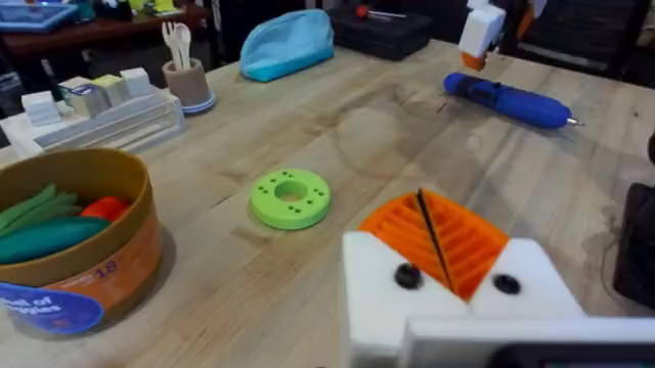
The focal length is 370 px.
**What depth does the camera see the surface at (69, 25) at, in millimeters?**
Maybe 1269 millimeters.

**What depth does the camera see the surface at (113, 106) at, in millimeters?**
Maybe 496 millimeters.

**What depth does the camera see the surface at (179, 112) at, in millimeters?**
Maybe 531 millimeters.

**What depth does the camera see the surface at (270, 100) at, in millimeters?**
Maybe 636 millimeters.

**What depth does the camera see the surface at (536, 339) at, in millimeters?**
Maybe 86 millimeters.

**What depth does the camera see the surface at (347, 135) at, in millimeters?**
Maybe 555 millimeters.

